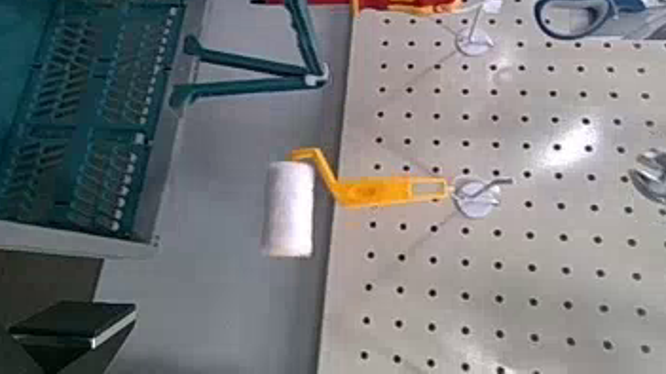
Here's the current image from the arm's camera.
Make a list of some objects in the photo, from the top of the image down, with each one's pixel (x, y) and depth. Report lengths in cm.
- yellow paint roller: [291, 185]; 33.6 cm
- metal pegboard hook: [473, 198]; 38.8 cm

